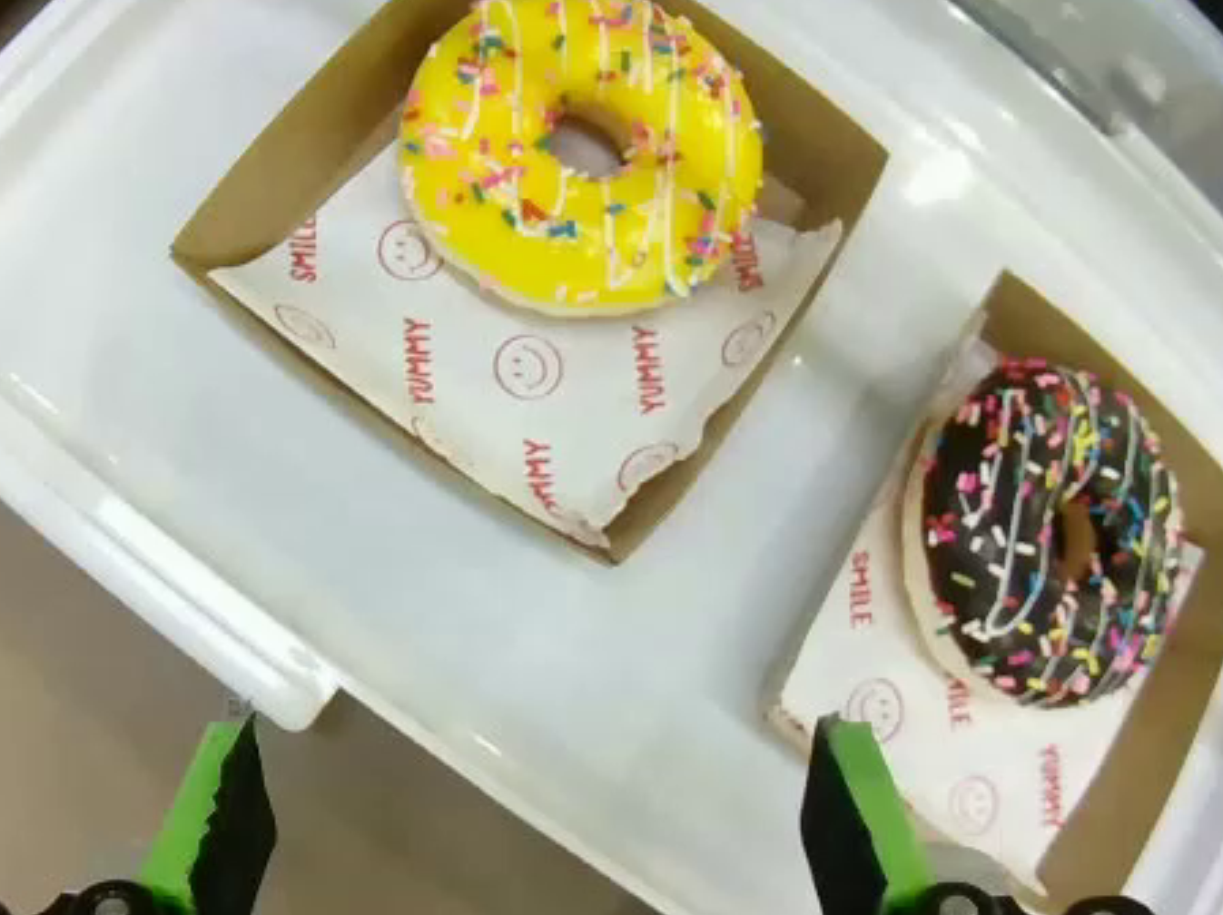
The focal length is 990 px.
Q: Ignore everything else; how wide is the yellow donut at (x=567, y=241)?
1: 22.9 centimetres
2: 8.9 centimetres
3: 14.2 centimetres
A: 2
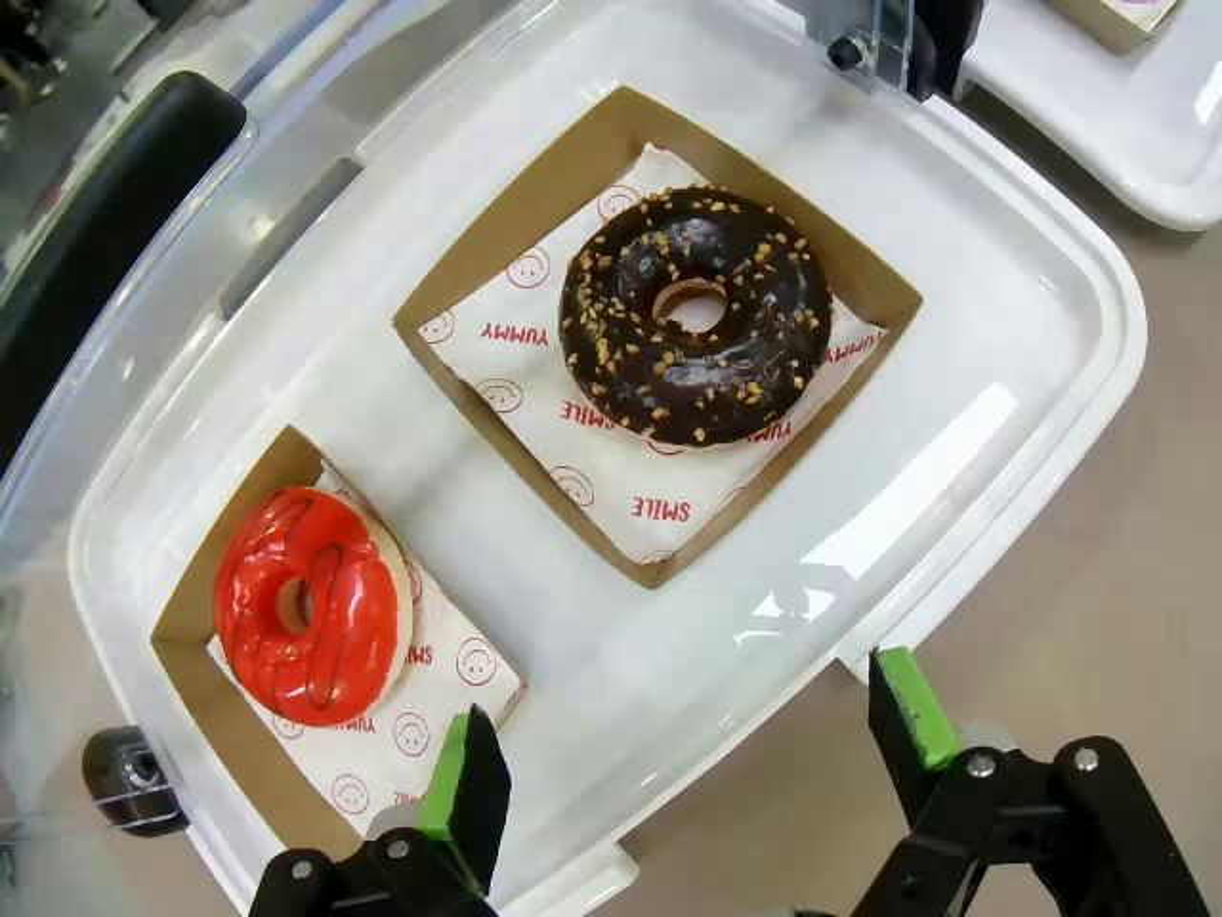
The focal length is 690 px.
Q: Ignore everything else; how wide is the chocolate donut at (x=676, y=386)?
1: 19.7 centimetres
2: 9.1 centimetres
A: 2
